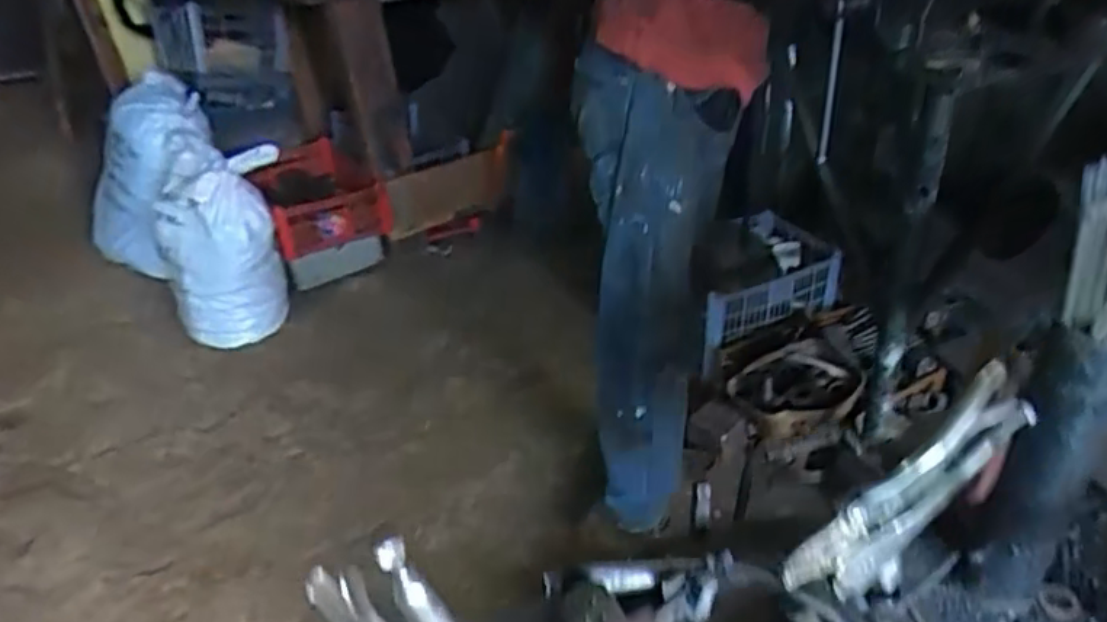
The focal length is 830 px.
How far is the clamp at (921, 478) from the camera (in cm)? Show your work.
Edges: (785, 587), (1006, 374)
Real size: about 15.9 cm
Size in the image = sqrt((1006 - 785)^2 + (587 - 374)^2) = 307 px
Distance from the camera = focal length * real size / size in the image = 830 * 15.9 / 307 = 43.0 cm
